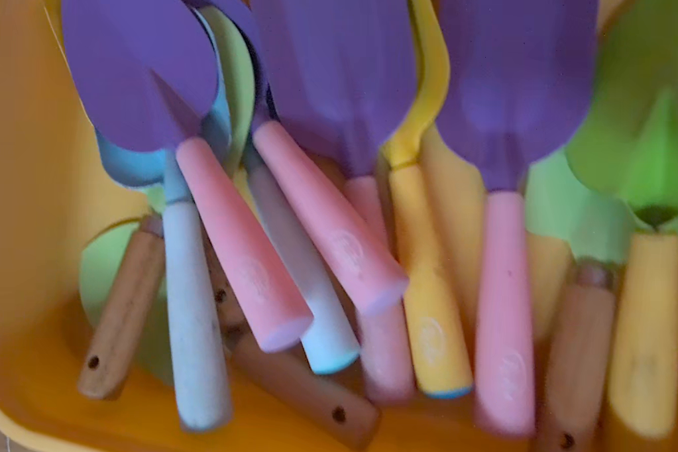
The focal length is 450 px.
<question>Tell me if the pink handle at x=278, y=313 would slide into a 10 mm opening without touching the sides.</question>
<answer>No</answer>
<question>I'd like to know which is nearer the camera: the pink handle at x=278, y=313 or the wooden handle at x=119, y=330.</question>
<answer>The pink handle</answer>
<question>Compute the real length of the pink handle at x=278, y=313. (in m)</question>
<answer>0.103 m</answer>
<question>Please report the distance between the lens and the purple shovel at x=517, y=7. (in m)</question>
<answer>0.195 m</answer>
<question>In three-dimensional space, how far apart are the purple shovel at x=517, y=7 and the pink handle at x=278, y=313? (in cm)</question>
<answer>16.2 cm</answer>
